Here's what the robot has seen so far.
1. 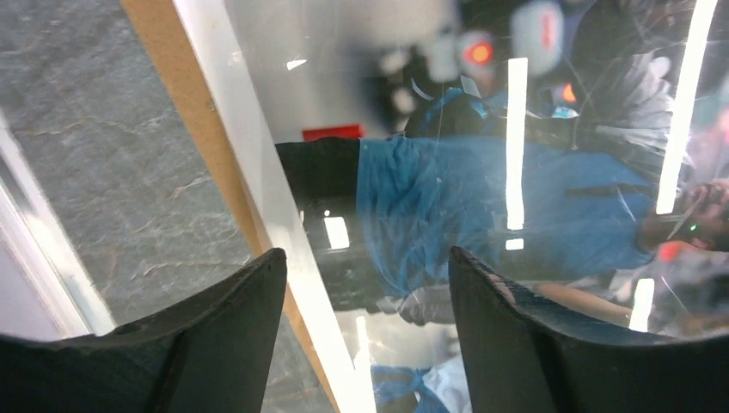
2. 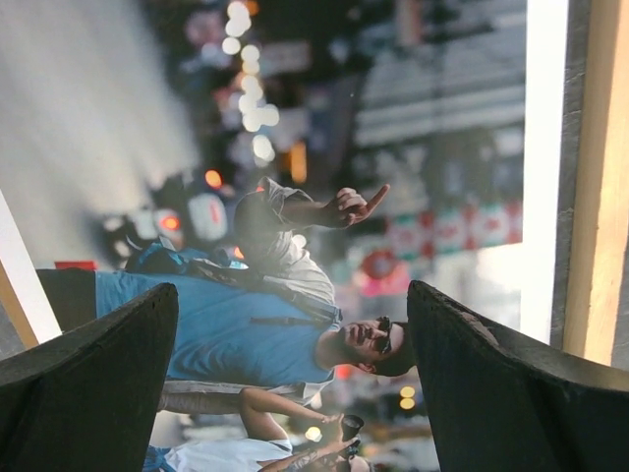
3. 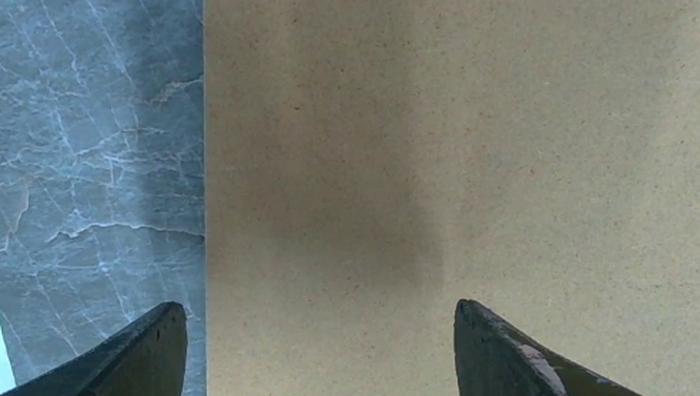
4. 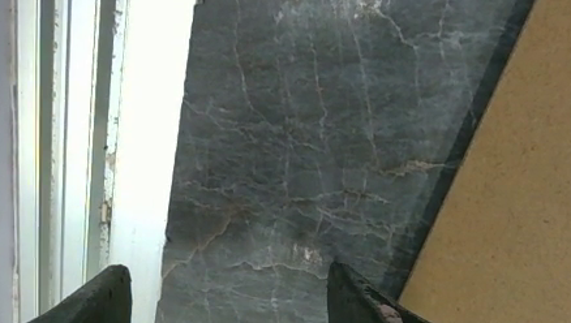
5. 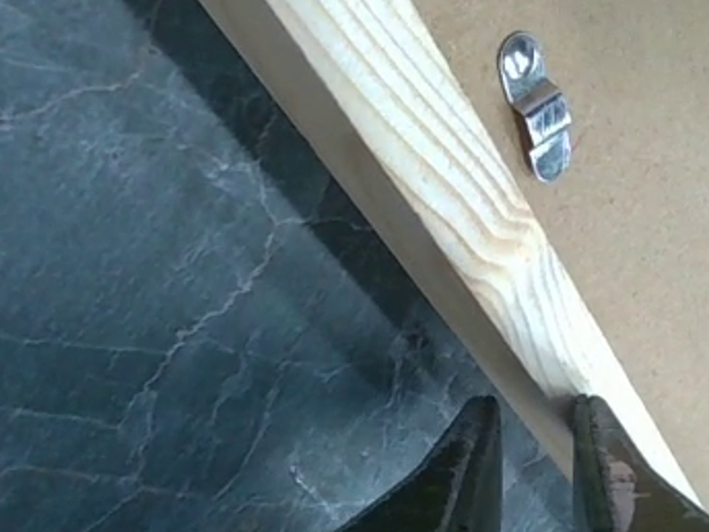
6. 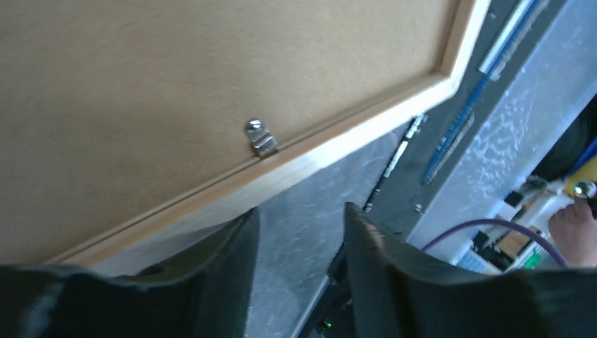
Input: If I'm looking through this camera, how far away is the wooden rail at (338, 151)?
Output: Close to 0.145 m.
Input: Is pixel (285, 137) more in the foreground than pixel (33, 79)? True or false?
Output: false
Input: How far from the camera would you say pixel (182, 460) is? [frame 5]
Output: Somewhere near 0.130 m.
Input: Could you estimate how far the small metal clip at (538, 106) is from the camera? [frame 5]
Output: Looks like 0.128 m.
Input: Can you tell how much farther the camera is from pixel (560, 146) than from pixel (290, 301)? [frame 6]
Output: That's about 0.414 m.
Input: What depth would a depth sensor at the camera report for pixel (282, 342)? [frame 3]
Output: Estimated at 0.175 m.
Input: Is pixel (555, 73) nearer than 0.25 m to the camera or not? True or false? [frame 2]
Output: true
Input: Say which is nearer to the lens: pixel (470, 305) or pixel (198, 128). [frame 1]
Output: Pretty sure it's pixel (470, 305).
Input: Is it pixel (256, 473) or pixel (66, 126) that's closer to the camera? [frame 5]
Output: The closer one is pixel (66, 126).
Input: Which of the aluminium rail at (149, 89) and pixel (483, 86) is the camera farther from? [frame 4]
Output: The aluminium rail at (149, 89), I'd say.
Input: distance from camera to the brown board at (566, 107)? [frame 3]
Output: I'd estimate 0.148 m.
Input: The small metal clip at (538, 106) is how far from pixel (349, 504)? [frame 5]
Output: roughly 0.072 m
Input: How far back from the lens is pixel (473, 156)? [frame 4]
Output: About 0.133 m.
